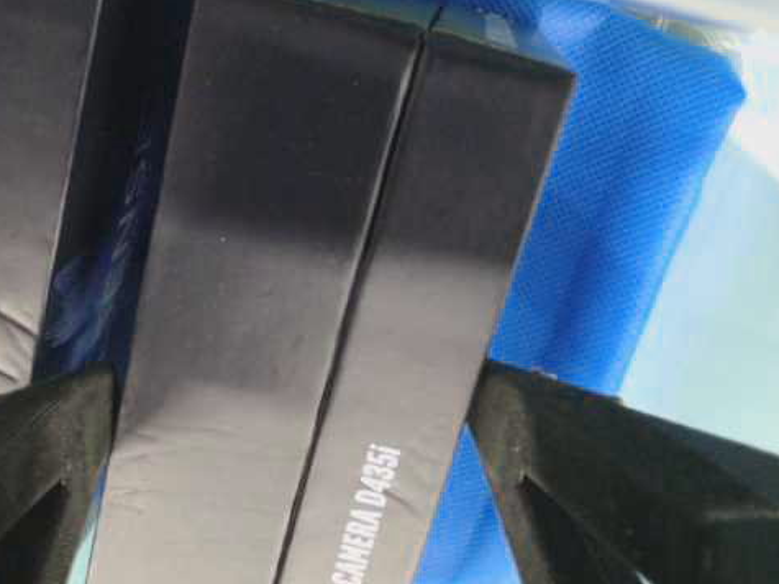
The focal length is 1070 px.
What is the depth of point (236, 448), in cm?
15.4
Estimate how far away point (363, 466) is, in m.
0.155
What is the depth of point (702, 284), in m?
0.196
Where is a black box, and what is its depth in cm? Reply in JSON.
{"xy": [487, 100], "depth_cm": 13.2}
